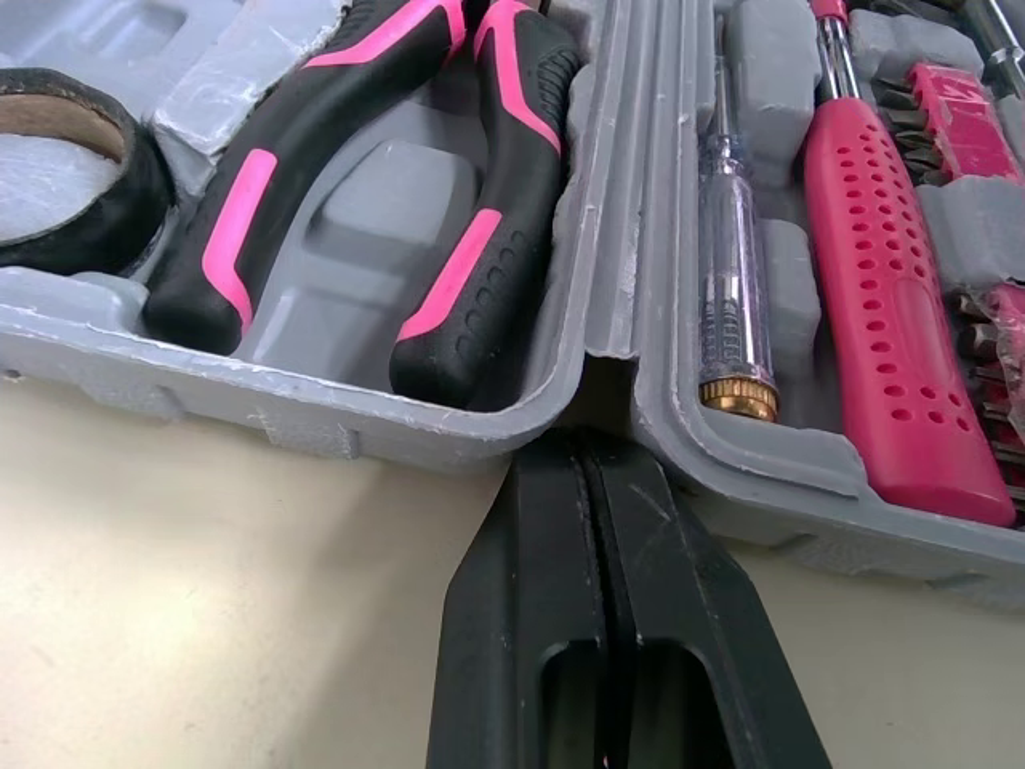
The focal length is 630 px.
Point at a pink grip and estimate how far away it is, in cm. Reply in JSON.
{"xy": [908, 420], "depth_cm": 8.8}
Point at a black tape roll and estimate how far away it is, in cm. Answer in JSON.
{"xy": [44, 103], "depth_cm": 9.5}
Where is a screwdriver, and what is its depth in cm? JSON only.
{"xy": [739, 385], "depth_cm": 8.8}
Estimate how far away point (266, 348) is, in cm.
9.5
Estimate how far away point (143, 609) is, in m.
0.083
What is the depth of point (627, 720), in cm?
5.8
